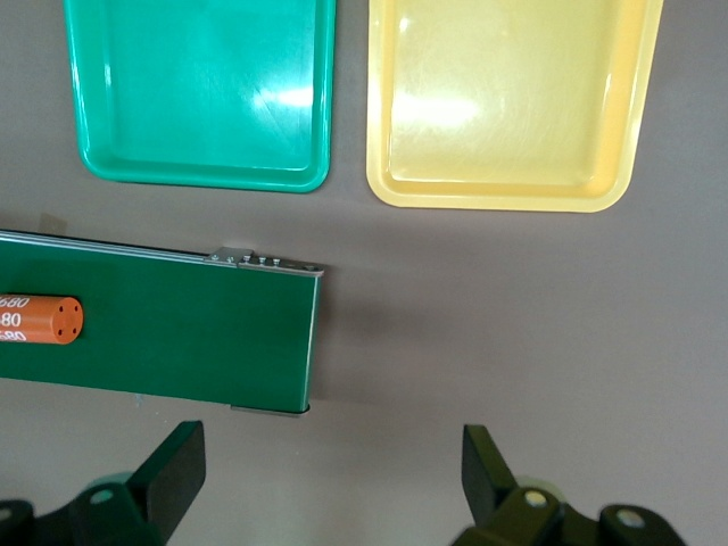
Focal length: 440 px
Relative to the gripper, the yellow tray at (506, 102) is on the right.
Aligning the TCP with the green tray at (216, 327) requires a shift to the left.
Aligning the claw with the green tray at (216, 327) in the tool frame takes 0.137 m left and 0.024 m down.
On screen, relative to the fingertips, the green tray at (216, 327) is higher.
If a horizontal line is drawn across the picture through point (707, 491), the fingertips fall above it.
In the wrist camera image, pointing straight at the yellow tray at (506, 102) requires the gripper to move up.
